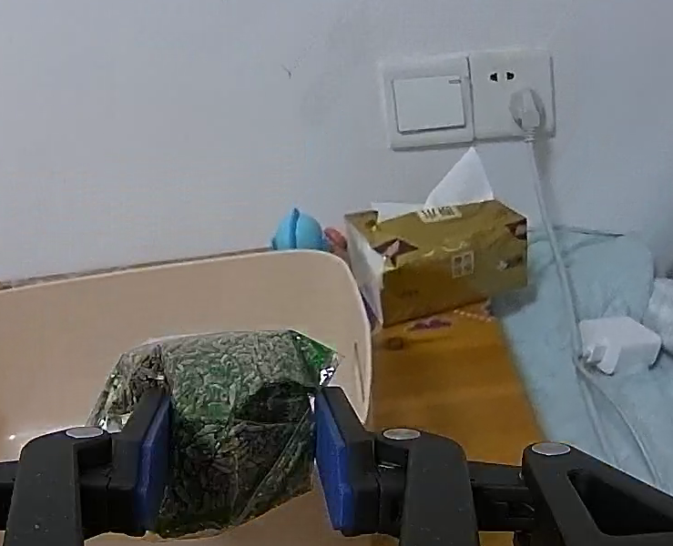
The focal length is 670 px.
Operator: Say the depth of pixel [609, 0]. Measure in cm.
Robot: 60.7cm
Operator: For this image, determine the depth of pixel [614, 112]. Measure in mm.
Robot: 659mm
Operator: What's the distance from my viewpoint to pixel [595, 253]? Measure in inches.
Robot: 25.9in
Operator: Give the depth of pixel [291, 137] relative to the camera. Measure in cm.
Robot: 66.7cm
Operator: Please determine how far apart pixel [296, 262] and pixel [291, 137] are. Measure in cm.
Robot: 28.6cm
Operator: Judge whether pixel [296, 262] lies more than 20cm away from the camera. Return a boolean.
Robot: True
